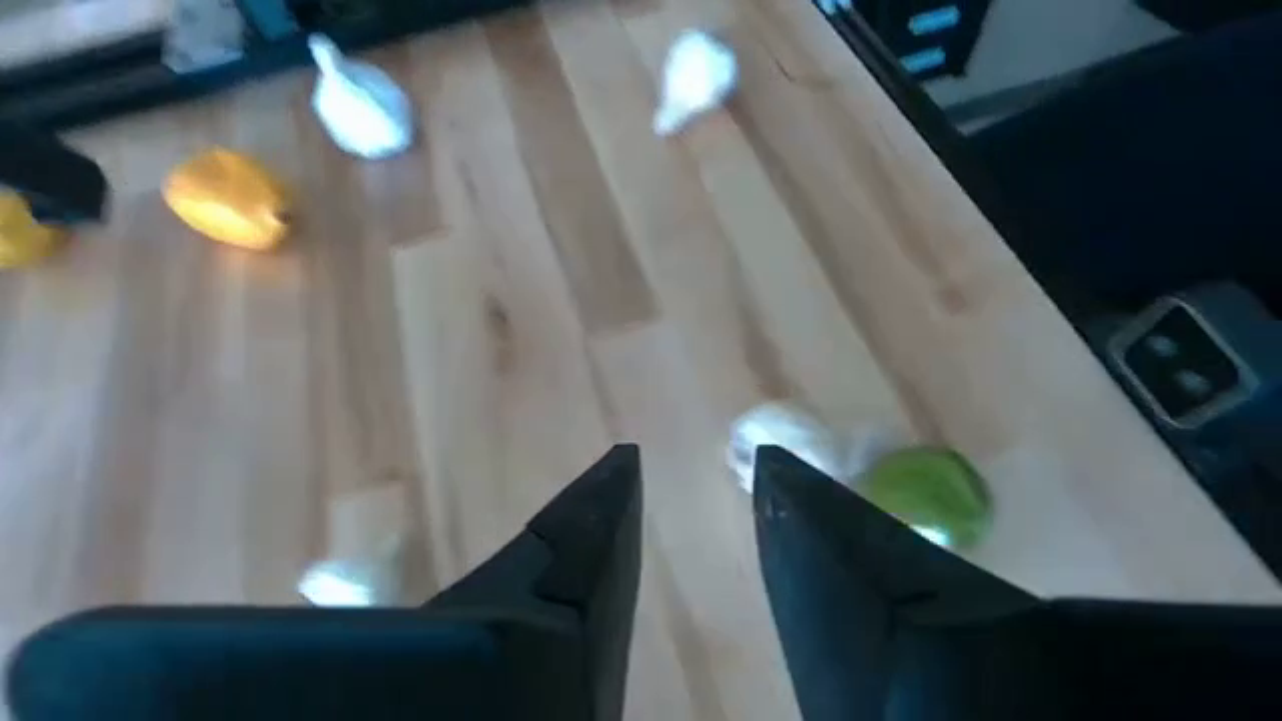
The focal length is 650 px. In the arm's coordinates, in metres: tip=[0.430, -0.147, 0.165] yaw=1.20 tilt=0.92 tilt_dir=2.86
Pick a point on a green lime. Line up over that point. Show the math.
Green lime: pixel (924, 483)
Spot straight below the gripper: (721, 647)
Gap right in the image ~ 0.077 m
Gap up in the image ~ 0.048 m
Image right, in the arm's axes = (cos(yaw), sin(yaw)) = (cos(1.20), sin(1.20)) = (0.362, 0.932)
Image up, in the arm's axes = (-sin(yaw), cos(yaw)) = (-0.932, 0.362)
Move = gap right * image right + gap up * image up = 0.077 * (0.362, 0.932) + 0.048 * (-0.932, 0.362) = (-0.017, 0.089) m
Goal = tip + move = (0.430, -0.147) + (-0.017, 0.089) = (0.413, -0.058) m
Distance to move = sqrt((-0.017)**2 + 0.089**2) = 0.091 m
Lined up already (within 0.02 m)? 0.091 >= 0.02, so no
